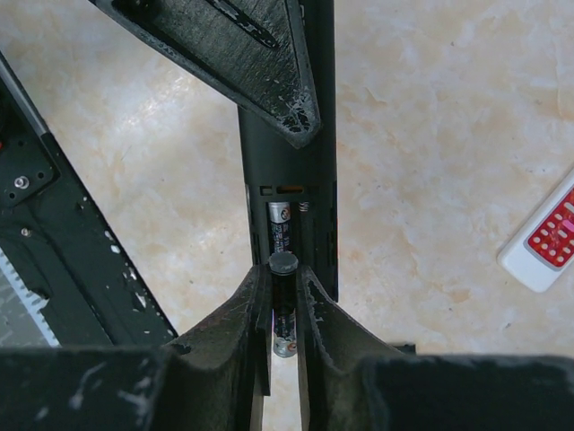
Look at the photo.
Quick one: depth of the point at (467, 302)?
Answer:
The camera is 39.0 cm from the point at (467, 302).
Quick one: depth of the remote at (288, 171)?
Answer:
The camera is 15.1 cm from the remote at (288, 171).
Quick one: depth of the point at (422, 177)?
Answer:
The camera is 38.6 cm from the point at (422, 177).
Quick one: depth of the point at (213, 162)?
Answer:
The camera is 40.5 cm from the point at (213, 162).
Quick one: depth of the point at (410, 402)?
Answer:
The camera is 3.1 cm from the point at (410, 402).
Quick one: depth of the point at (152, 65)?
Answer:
The camera is 40.5 cm from the point at (152, 65).
